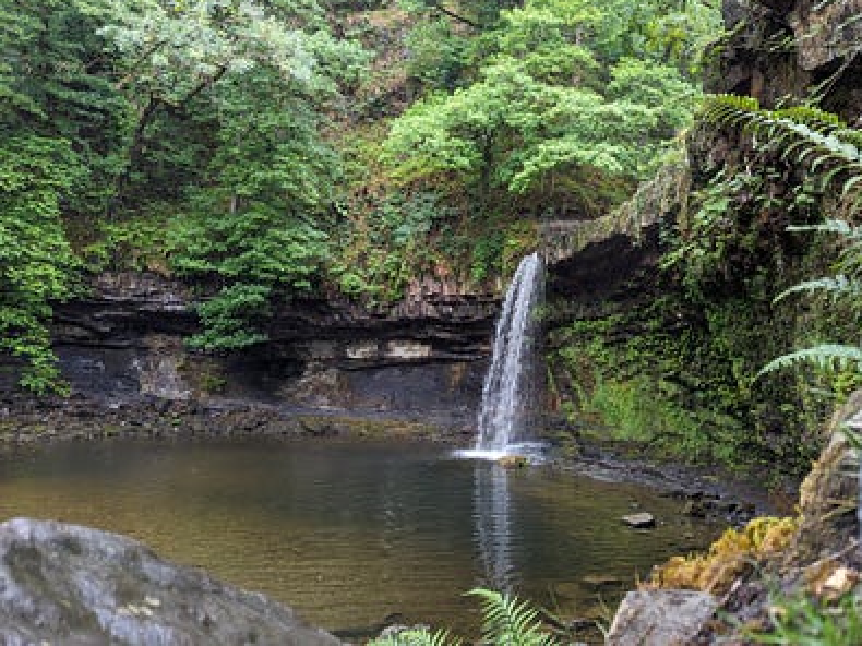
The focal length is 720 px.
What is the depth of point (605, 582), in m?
5.668
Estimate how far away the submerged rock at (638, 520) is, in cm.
738.7
